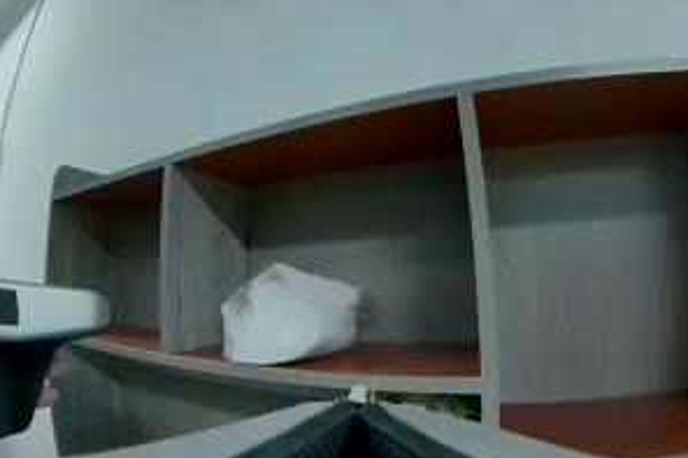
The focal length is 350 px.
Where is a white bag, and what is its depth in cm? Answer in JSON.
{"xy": [284, 315], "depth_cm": 30.0}
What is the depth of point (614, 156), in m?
0.316
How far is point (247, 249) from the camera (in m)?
0.455
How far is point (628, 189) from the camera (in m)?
0.310
